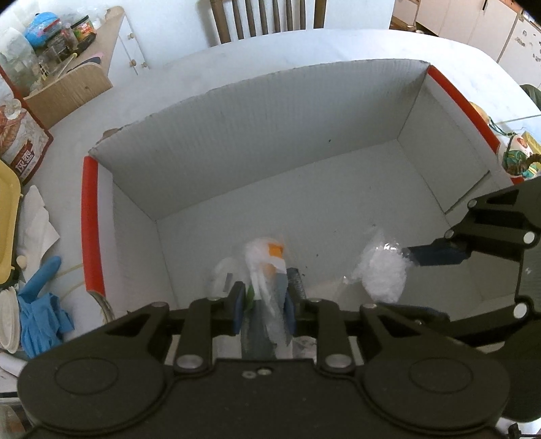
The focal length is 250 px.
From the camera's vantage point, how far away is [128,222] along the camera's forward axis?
0.529ft

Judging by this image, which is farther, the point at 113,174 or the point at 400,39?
the point at 400,39

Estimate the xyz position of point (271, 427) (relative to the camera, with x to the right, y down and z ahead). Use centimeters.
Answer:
(0.1, 3.9, 3.9)

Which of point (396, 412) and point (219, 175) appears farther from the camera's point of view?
point (219, 175)

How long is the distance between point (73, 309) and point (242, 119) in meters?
0.248

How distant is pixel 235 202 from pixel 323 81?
0.421 feet

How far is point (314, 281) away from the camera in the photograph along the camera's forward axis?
0.198 meters

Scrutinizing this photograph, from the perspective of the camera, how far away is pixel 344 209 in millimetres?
218

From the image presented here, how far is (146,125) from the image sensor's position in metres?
0.135

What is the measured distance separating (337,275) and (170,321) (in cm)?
14.5

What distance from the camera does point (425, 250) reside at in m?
0.147

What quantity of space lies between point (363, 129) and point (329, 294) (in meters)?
0.153

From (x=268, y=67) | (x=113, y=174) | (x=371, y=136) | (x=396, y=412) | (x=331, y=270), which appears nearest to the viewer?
(x=396, y=412)

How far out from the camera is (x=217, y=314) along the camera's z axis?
100 mm

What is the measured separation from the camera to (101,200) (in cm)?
12.8

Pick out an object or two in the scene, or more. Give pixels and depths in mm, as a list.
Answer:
- bench (304, 47): 326 mm
- grey cardboard box (270, 134): 185 mm

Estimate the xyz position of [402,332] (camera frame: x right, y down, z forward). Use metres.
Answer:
(0.049, 0.036, 0.075)

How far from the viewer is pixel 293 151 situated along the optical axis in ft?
0.695
